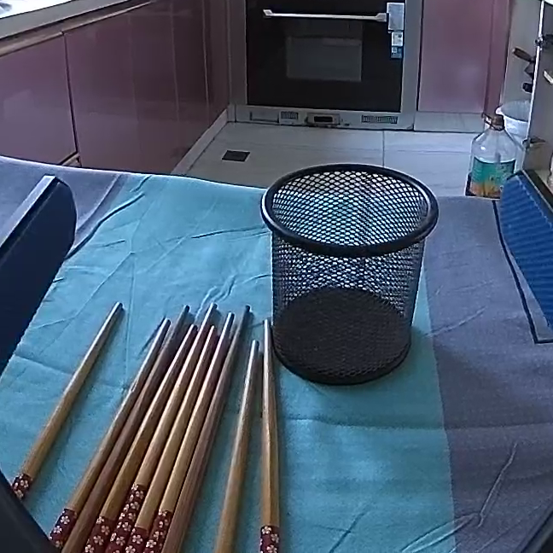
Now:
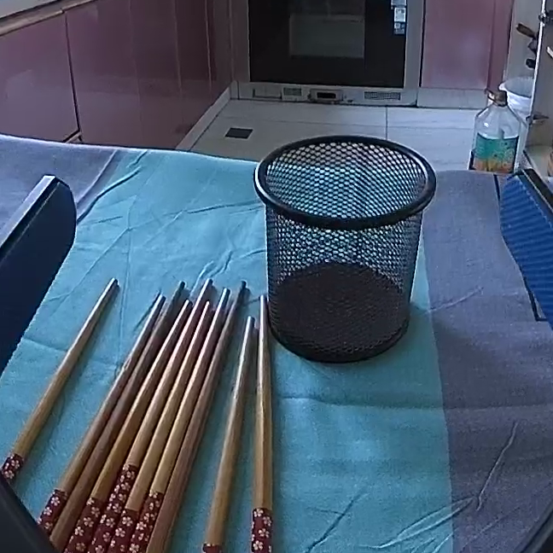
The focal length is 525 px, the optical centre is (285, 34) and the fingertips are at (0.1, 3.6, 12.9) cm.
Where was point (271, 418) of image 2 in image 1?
[277, 439]
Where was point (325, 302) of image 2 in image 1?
[329, 327]
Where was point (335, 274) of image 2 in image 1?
[338, 300]
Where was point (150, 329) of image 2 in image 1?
[156, 353]
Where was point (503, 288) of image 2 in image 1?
[502, 311]
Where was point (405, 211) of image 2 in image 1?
[408, 238]
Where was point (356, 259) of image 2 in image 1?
[359, 285]
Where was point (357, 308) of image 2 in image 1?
[360, 333]
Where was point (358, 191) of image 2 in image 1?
[362, 218]
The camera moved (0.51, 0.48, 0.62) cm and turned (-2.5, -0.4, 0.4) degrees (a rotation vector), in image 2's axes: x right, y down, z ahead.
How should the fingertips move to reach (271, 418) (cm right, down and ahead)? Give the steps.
Match in image 1: (277, 439)
Lens distortion: too large to triangulate
Depth ≈ 19.7 cm
Right of the camera ≈ -0.7 cm
Down from the camera ≈ 17.9 cm
From the fingertips = (right, down, depth) - fingertips = (-0.7, 17.9, 19.7) - (0.1, 3.6, 12.9) = (-0.8, 14.3, 6.8) cm
Between the fingers? no
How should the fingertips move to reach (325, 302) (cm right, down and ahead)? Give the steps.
Match in image 1: (329, 327)
Lens distortion: too large to triangulate
Depth ≈ 22.8 cm
Right of the camera ≈ 1.9 cm
Down from the camera ≈ 12.8 cm
From the fingertips = (right, down, depth) - fingertips = (1.9, 12.8, 22.8) - (0.1, 3.6, 12.9) = (1.8, 9.2, 9.9) cm
Between the fingers? no
